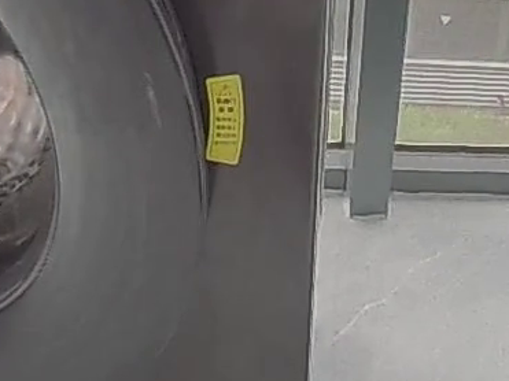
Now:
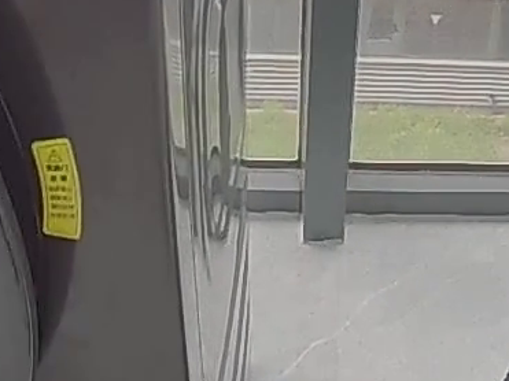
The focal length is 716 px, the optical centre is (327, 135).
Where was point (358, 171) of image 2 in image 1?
[402, 153]
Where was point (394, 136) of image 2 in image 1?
[415, 129]
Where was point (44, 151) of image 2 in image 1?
[216, 86]
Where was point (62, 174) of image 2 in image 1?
[229, 107]
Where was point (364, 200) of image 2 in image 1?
[406, 179]
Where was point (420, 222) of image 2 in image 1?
[456, 199]
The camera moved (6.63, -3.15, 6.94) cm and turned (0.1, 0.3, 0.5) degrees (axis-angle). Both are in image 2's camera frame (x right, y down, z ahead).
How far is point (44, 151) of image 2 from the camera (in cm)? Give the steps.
Match in image 1: (216, 86)
Lens distortion: too large to triangulate
Estimated depth: about 31.4 cm
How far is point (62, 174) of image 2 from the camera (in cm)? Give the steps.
Match in image 1: (229, 107)
Lens distortion: too large to triangulate
Estimated depth: about 32.0 cm
